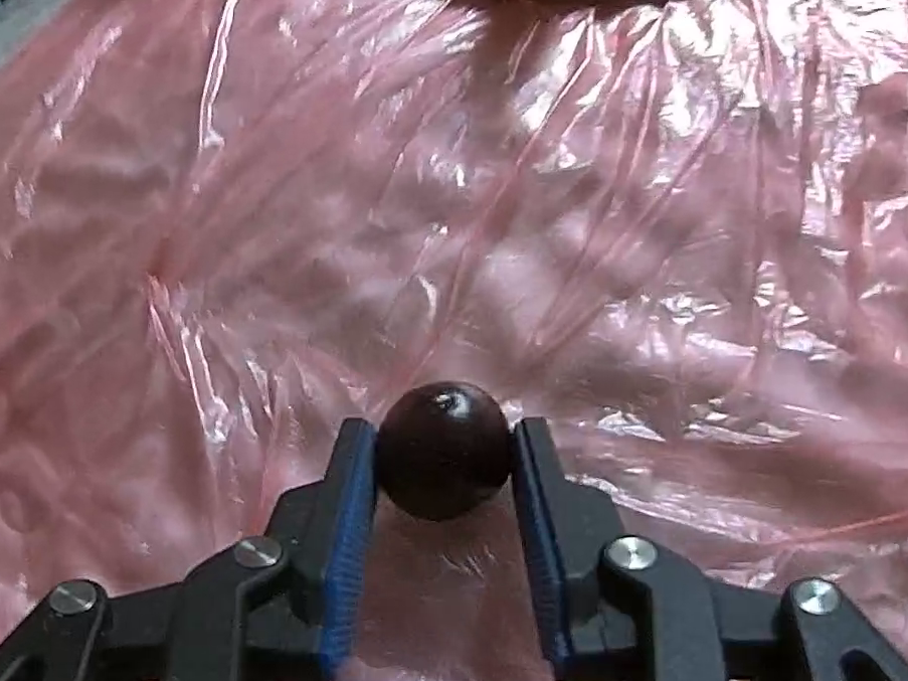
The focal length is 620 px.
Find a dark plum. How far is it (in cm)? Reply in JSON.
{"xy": [442, 453], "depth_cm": 11.5}
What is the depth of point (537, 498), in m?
0.096
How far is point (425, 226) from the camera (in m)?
0.169
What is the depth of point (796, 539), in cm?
10.6
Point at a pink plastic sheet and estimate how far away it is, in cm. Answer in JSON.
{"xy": [561, 163], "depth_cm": 17.0}
